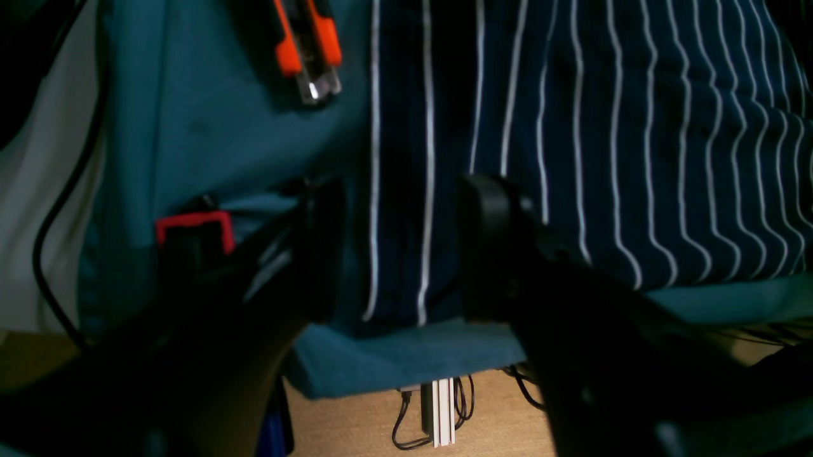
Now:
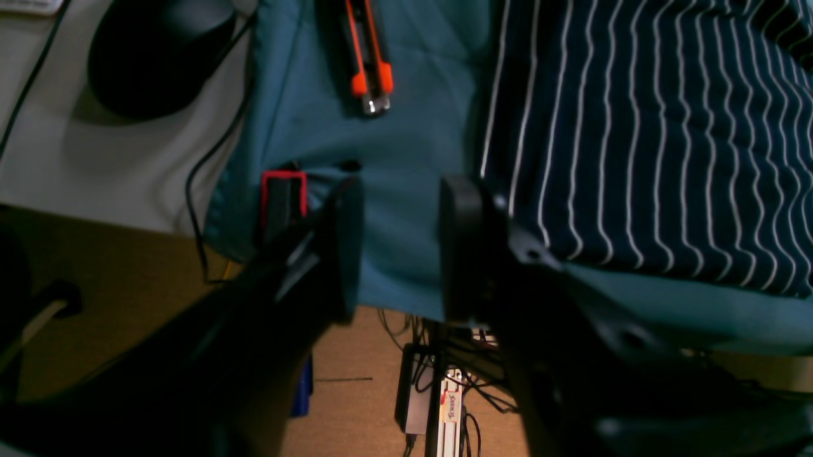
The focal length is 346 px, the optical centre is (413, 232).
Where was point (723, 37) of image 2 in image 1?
out of view
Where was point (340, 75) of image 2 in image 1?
[256, 41]
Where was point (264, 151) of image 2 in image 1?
[151, 185]
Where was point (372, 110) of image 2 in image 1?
[315, 97]
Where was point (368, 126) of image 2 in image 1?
[312, 123]
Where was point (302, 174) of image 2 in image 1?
[221, 213]
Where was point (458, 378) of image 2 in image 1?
hidden
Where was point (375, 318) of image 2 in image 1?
hidden
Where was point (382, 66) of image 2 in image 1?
[320, 22]
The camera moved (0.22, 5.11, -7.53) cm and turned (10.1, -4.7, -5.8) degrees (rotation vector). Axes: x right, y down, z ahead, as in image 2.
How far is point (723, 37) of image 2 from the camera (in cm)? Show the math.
Same point in image 1: out of view, so can't triangulate
Depth by eye ≈ 33.7 cm
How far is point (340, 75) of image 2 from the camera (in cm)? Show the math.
Same point in image 1: (256, 41)
Lens distortion: small
Without the rotation = (256, 41) rotated by (-10.1, 4.7, 5.8) degrees = (314, 107)
Disparity in y = 107 − 75 = 32 px
Pixels from centre = 107 − 232 = -125 px
Depth = (focal length × move down − pixels from centre × move ahead) ÷ disparity = (346 × 5.11 − (-125) × (-7.53)) ÷ 32 = (1768.06 − 941.25) ÷ 32 = 826.81 ÷ 32 = 25.8 cm
